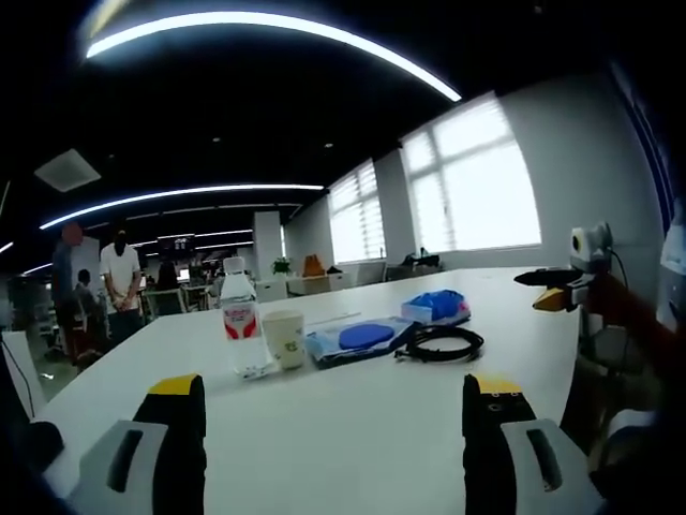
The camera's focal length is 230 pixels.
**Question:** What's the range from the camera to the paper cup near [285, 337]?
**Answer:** It's about 32.0 cm away.

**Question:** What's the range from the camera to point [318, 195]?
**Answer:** It's about 580.9 cm away.

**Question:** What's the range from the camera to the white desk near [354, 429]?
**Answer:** It's about 17.6 cm away.

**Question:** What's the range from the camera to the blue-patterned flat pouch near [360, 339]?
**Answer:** It's about 39.2 cm away.

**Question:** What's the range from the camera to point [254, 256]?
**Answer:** It's about 567.1 cm away.

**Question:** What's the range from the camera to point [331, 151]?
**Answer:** It's about 382.2 cm away.

